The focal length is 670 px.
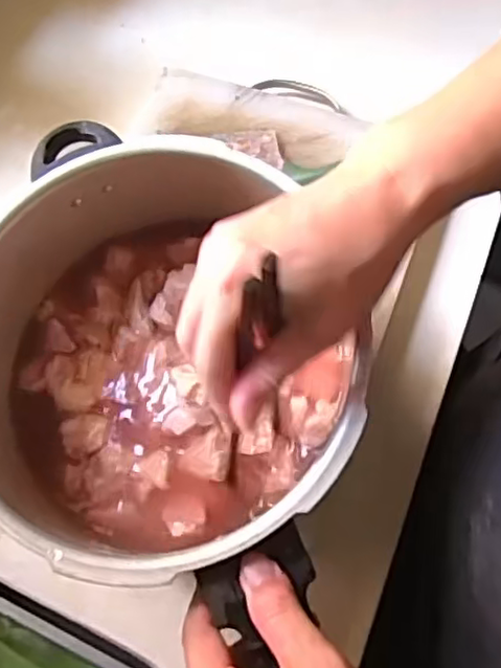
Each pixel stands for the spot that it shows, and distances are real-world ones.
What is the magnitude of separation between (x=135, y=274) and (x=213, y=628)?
239mm

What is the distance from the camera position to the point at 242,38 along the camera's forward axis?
672mm

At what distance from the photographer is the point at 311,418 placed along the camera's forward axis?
0.432 metres

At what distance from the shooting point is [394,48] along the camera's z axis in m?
0.679

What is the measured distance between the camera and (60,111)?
2.086 ft

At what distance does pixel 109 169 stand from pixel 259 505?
23.0cm

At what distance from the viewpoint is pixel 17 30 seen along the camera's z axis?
71.0cm

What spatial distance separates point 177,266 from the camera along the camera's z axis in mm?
480

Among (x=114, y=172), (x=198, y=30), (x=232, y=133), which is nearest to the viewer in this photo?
(x=114, y=172)

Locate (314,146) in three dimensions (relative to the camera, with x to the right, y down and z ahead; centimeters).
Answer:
(5.6, -16.7, 57.0)

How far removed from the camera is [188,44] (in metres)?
0.660

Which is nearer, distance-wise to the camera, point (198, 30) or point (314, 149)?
point (314, 149)

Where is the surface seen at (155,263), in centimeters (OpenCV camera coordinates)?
(-7.0, -5.3, 48.2)

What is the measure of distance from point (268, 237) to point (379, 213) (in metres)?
0.050

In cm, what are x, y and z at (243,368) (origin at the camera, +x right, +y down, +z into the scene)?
(-0.4, 1.4, 31.5)

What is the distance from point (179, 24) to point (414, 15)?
0.248m

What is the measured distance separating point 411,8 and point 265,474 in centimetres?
50.6

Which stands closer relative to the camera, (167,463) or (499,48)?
(499,48)

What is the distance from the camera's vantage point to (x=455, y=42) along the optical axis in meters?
0.669

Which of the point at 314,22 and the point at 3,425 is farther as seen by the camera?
the point at 314,22

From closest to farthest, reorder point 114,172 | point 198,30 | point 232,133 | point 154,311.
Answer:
point 114,172 → point 154,311 → point 232,133 → point 198,30

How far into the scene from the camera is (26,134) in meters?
0.629

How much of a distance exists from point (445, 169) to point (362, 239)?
0.051 meters
